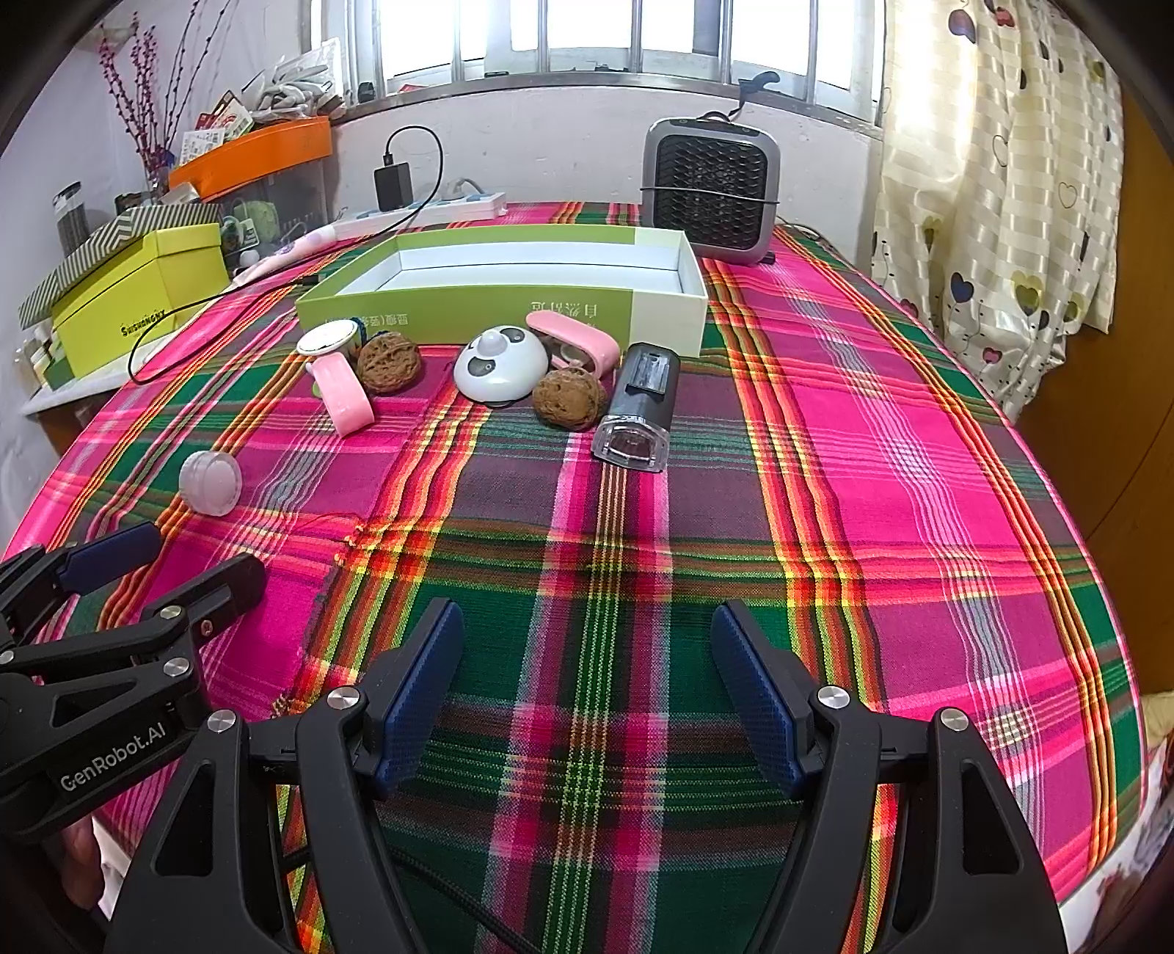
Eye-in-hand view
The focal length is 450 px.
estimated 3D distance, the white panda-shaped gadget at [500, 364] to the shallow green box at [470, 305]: 5.2 centimeters
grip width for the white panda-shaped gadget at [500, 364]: 4.3 centimeters
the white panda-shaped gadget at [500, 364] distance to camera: 19.1 centimeters
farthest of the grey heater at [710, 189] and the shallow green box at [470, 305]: the grey heater
